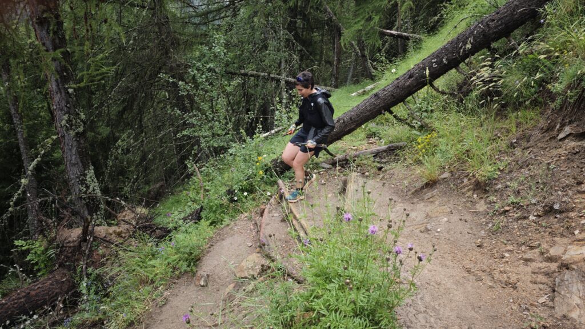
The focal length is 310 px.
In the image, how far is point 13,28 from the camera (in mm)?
4082

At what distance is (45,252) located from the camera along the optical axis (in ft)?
17.8

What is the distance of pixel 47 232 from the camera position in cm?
548

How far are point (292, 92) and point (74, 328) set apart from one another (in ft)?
22.5

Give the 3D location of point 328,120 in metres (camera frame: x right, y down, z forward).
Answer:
(0.49, -0.61, 4.35)

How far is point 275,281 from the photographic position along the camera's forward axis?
3.00m

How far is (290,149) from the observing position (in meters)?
4.94

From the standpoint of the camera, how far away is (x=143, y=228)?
5.63 meters

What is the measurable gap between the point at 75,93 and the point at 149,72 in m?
2.35

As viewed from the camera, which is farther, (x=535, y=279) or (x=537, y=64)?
(x=537, y=64)

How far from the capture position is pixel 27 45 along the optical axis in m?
4.91

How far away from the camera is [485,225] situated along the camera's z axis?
11.0 ft

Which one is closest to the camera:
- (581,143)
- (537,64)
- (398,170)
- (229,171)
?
(581,143)

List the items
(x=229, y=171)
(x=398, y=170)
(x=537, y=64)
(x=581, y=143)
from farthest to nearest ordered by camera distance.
(x=229, y=171) > (x=398, y=170) > (x=537, y=64) > (x=581, y=143)

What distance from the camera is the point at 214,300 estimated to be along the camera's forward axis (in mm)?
3615

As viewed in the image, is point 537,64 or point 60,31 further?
point 60,31

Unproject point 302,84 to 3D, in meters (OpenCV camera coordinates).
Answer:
(0.14, -1.10, 4.29)

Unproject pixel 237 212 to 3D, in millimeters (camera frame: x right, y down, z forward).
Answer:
(-944, 835, 5434)

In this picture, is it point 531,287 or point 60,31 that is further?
point 60,31

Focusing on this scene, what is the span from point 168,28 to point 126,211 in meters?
4.37

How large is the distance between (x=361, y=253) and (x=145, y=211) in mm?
5883

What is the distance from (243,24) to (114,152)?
4.68 metres

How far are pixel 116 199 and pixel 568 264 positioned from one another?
20.6ft
